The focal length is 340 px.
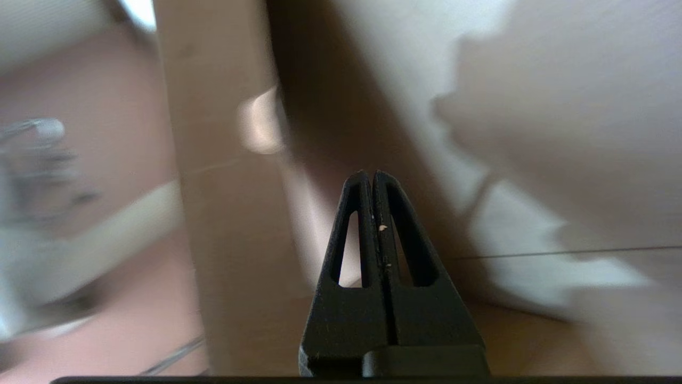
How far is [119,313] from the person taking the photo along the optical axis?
49.73 inches

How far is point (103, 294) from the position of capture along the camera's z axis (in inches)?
49.90

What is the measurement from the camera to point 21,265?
3.285ft

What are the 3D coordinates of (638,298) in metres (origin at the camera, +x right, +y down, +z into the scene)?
(0.107, 0.038, 0.123)

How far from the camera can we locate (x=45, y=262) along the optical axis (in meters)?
1.049

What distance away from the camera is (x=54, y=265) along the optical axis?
1.057m

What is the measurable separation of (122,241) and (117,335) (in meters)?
0.374

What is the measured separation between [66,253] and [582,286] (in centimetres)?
138.4

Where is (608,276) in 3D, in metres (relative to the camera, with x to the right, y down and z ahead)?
(0.101, 0.031, 0.129)

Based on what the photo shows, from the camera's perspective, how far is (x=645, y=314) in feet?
0.404

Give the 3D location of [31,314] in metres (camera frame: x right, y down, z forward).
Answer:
(-0.856, 0.332, 0.937)

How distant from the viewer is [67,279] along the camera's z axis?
106.9 centimetres

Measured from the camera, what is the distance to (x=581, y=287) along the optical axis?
142 mm

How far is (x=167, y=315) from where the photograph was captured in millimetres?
1299
